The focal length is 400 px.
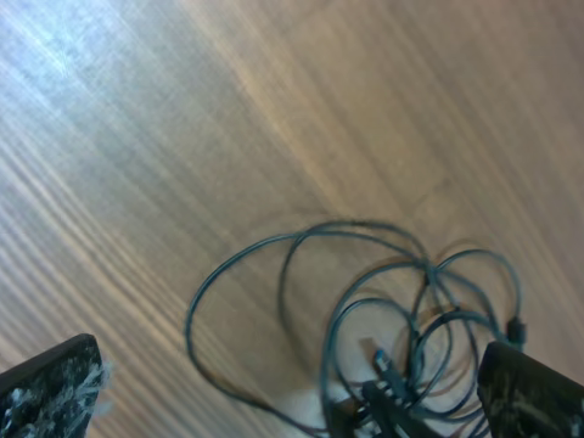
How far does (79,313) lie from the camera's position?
0.795 ft

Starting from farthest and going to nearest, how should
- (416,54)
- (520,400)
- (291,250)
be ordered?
(416,54), (291,250), (520,400)

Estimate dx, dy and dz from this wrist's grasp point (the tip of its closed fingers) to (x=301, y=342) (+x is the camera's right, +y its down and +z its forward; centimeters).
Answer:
(0.7, 5.7, 19.7)

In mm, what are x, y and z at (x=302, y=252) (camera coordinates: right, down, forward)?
(8, 24, 288)

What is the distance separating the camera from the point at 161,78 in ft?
0.826

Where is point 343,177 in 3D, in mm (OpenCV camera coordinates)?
(39, -32, 297)

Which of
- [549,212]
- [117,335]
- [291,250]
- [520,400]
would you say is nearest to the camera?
[520,400]

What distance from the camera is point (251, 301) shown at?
278 millimetres

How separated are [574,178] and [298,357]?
0.317 m

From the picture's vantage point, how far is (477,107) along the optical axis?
1.099 feet

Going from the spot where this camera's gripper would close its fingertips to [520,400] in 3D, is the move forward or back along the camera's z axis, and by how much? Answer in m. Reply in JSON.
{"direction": "back", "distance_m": 0.017}

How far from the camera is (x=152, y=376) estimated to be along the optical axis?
10.18 inches

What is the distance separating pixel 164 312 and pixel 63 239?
0.076 meters

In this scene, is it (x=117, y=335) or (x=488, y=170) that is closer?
(x=117, y=335)

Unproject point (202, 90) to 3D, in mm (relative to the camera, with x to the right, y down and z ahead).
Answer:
(-59, -85, 260)

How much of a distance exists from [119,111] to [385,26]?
0.205 m

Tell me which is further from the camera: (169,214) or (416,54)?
(416,54)

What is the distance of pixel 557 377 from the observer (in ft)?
0.237

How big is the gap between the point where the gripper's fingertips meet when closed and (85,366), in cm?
4.7

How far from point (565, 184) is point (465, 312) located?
6.43 inches

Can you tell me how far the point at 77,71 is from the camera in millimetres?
236

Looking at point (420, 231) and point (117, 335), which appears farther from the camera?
point (420, 231)

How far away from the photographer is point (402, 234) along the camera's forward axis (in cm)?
31.6

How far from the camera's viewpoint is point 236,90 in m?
0.268

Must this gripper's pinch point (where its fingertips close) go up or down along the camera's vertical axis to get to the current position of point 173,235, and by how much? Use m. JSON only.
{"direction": "up", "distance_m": 0.023}

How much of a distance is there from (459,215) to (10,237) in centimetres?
32.4

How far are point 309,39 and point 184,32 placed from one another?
0.287 feet
